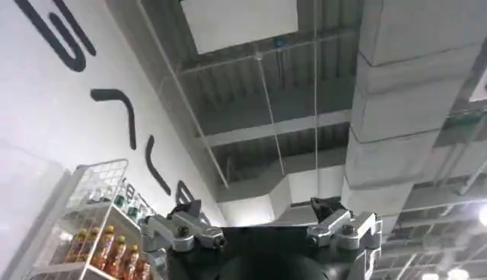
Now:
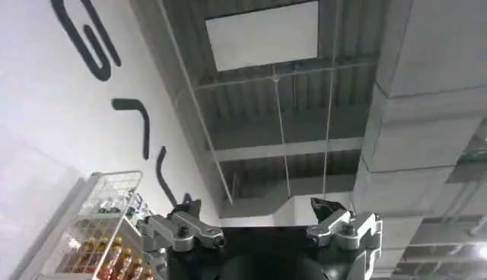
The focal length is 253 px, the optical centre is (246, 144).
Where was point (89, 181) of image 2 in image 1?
[75, 174]
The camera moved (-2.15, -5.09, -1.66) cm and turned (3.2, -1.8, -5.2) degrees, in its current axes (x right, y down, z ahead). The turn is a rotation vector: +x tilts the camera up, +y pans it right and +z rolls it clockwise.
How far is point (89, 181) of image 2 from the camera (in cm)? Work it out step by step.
Match in image 1: (75, 174)
Lens distortion: small
Corrected for the turn = (75, 174) rotated by (-3.2, 1.8, 5.2) degrees = (83, 173)
Parallax in y = 173 − 181 = -8 px, too small to triangulate
Estimated depth ≈ 138.0 cm
